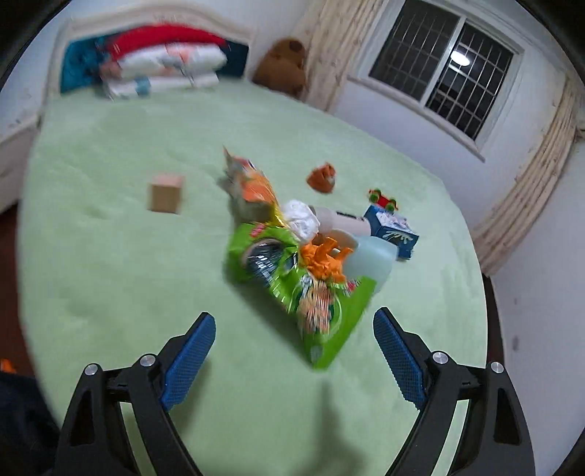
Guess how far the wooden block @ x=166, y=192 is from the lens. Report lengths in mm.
Approximately 208 mm.

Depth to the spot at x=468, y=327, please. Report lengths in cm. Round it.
Depth: 26 cm.

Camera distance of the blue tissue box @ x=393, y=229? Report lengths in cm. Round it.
Around 28 cm.

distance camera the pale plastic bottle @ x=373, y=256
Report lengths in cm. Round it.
Approximately 21 cm.

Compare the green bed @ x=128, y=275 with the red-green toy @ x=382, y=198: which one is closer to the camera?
The green bed is in front.

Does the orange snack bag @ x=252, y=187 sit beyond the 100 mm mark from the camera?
yes

